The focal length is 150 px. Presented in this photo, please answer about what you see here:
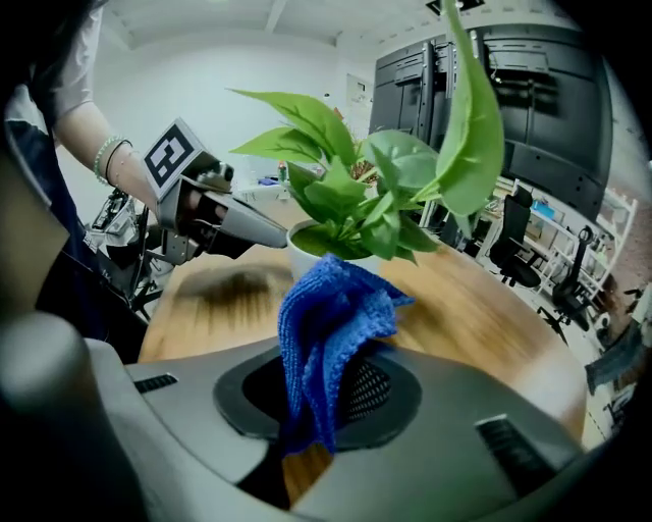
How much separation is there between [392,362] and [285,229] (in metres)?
0.161

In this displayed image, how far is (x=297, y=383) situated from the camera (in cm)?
7.1

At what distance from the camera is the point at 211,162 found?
0.140 meters

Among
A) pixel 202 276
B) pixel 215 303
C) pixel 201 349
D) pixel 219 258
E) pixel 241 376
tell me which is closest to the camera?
pixel 241 376

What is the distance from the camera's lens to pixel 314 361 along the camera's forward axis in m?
0.077

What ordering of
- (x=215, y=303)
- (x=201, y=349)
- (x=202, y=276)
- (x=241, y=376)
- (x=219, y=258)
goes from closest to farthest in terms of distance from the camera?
(x=241, y=376) < (x=201, y=349) < (x=215, y=303) < (x=202, y=276) < (x=219, y=258)

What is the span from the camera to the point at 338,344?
0.077 metres

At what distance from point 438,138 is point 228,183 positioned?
2.560 ft

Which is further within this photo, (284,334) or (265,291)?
(265,291)

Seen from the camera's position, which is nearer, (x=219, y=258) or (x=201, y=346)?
(x=201, y=346)

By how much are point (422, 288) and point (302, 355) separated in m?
0.216

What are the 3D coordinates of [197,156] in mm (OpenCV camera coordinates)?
(-129, -106, 112)

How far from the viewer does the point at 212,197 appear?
5.08 inches

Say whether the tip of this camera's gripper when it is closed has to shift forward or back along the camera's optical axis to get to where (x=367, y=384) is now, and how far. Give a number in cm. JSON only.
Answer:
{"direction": "back", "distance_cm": 3.9}

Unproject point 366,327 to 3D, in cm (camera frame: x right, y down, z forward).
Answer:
(2.1, 3.4, 7.2)

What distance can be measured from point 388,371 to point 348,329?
0.094 feet

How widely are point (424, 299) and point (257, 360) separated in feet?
0.726

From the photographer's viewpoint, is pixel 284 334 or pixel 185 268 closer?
pixel 284 334

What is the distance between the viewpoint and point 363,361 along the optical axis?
0.071 m

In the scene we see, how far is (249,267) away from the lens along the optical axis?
0.234 metres

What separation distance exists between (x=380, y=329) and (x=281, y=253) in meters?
0.234

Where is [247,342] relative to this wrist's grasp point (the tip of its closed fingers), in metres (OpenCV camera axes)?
(-0.070, 0.029, 0.028)

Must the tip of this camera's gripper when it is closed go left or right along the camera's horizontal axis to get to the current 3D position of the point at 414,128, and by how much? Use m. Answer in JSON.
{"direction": "right", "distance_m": 0.440}

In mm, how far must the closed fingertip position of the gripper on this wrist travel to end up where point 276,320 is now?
71

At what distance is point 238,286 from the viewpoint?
7.77 inches

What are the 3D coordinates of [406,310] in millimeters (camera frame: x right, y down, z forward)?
(107, 65, 180)

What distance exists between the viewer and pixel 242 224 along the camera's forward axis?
14.7 centimetres
